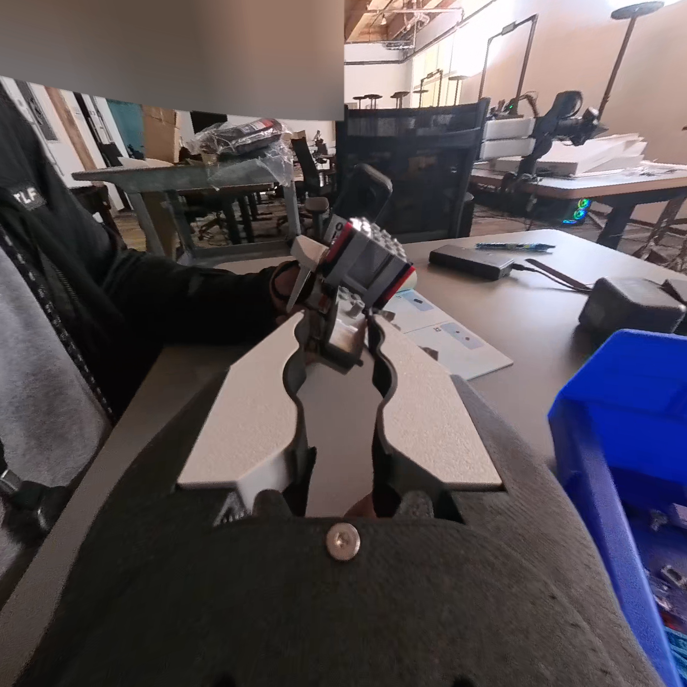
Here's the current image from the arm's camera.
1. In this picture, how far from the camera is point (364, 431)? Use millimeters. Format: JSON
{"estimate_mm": 244}
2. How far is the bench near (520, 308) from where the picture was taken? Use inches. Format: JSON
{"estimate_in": 15.3}
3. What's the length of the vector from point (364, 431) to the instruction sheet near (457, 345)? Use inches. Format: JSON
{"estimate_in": 6.3}
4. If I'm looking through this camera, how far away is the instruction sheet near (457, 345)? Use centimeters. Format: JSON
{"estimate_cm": 33.0}
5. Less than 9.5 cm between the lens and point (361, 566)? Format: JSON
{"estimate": true}
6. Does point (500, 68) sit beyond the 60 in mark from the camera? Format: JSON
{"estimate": true}
